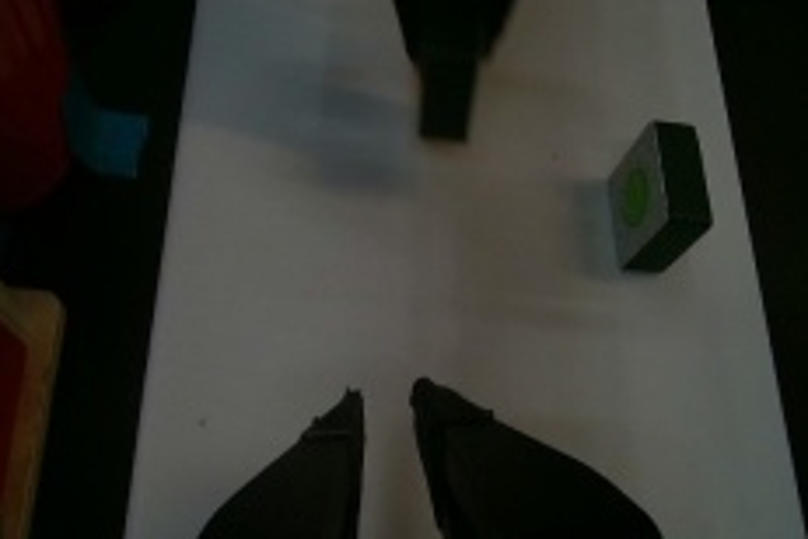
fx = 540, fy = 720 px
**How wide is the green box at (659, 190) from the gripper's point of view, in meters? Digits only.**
0.036

